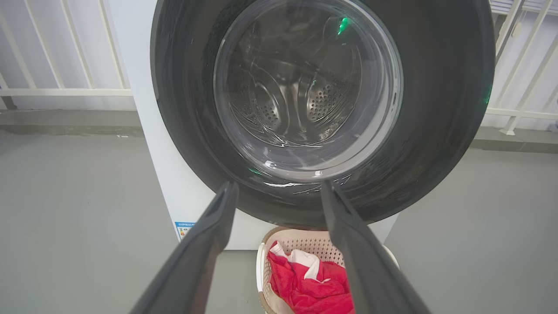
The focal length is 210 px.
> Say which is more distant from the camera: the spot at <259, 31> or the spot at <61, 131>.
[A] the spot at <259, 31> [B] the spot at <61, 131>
B
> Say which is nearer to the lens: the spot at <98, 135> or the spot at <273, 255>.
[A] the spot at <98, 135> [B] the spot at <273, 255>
B
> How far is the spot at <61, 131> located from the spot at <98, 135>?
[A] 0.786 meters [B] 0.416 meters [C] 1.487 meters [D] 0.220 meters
D
